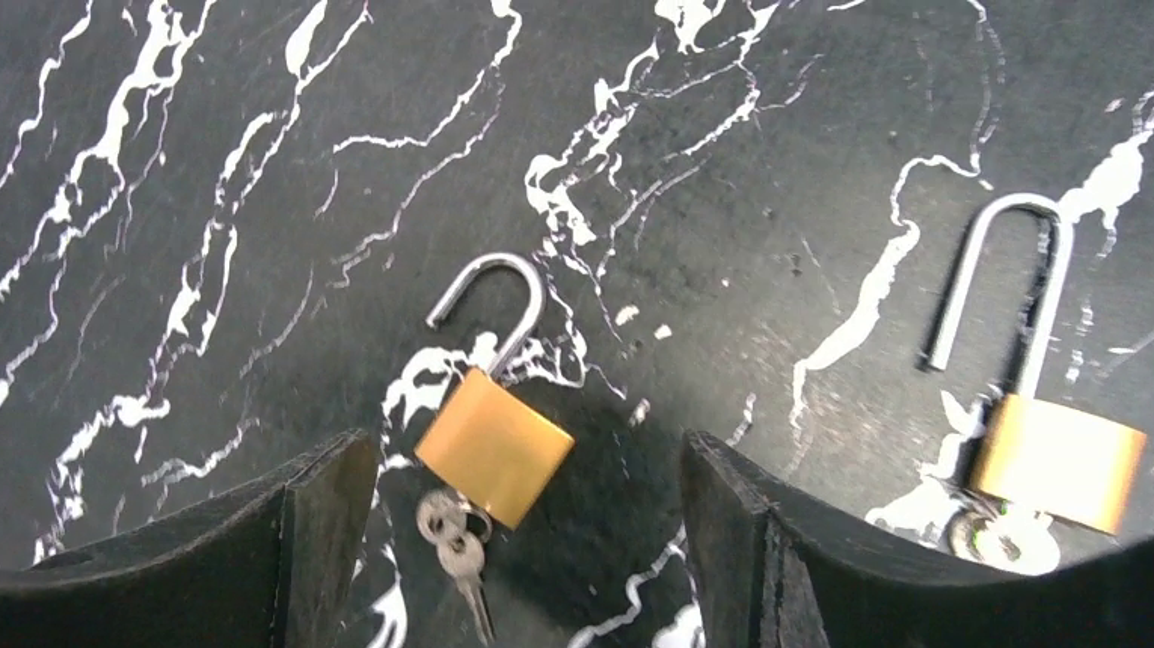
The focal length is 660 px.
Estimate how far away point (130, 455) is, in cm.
22.1
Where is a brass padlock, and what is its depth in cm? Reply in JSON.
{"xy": [495, 448], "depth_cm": 18.2}
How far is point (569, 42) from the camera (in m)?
0.20
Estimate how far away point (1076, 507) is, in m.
0.15
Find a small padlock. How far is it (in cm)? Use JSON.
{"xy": [1059, 458], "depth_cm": 15.5}
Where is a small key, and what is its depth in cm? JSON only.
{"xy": [441, 511], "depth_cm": 18.9}
